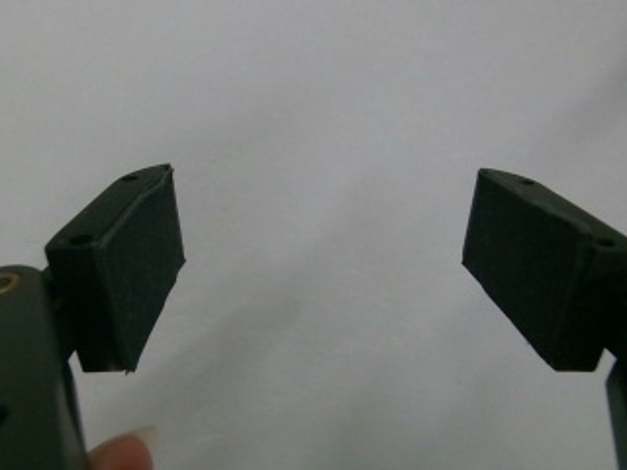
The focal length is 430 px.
> Depth-wise, point (294, 204) or point (514, 77): which comes first?
point (294, 204)
> How far from point (459, 126) is point (294, 204)? (Unit: inches) Round it.
~3 in
> Distance of point (459, 126) from the lens? (Unit: inches) Round it.
~7 in
